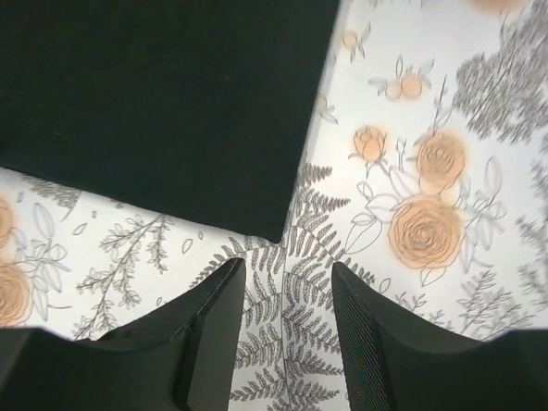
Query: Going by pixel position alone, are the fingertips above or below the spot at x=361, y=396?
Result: above
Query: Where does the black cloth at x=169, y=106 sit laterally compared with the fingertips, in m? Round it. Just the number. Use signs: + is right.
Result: -0.06
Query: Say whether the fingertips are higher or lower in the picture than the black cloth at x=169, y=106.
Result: lower
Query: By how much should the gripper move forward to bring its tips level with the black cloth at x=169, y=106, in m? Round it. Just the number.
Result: 0.09
